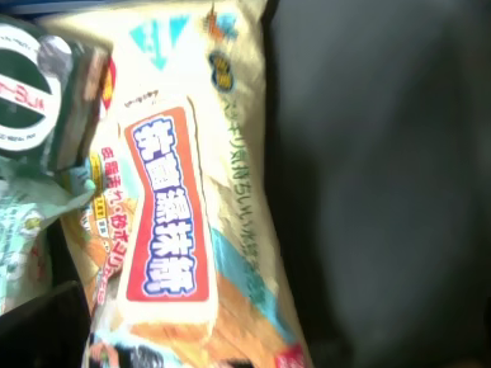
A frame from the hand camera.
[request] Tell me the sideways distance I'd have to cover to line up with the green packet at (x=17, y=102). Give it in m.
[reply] left by 0.117
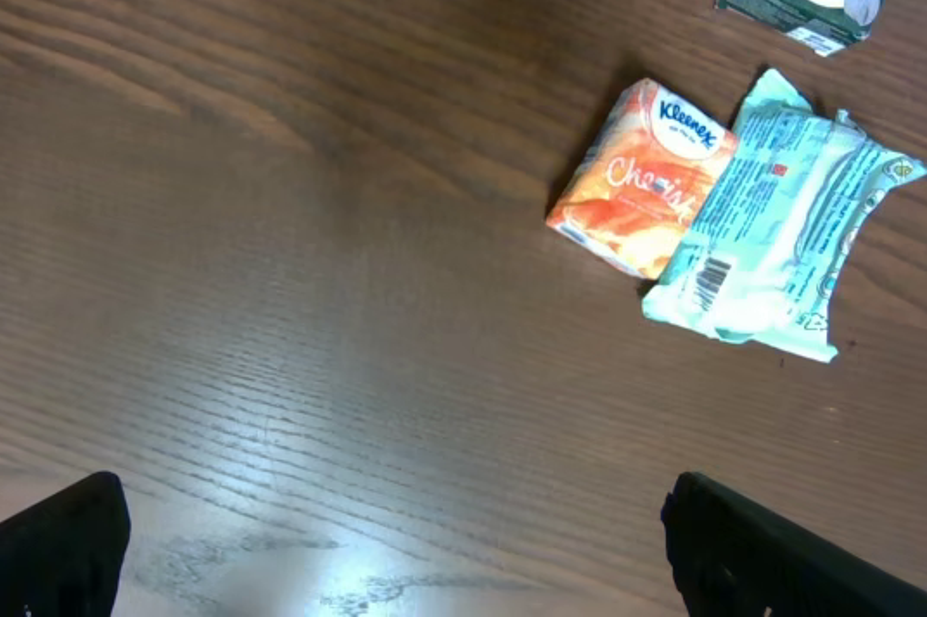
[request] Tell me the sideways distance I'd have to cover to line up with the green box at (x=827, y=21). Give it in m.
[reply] right by 0.195
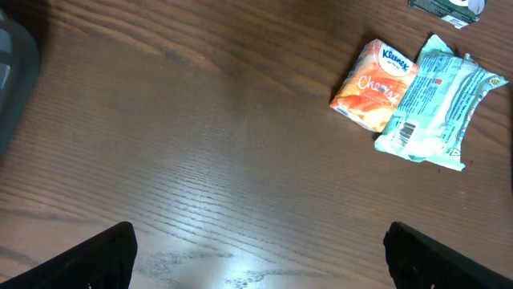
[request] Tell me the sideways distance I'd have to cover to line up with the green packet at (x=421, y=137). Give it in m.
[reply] right by 0.157
